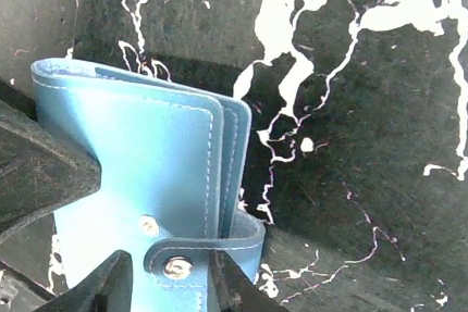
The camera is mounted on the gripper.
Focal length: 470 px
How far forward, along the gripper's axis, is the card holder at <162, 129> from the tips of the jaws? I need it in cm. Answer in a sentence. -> The axial distance from the jaws to the card holder at <162, 129> is 2.9 cm.
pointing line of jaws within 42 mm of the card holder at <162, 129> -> yes
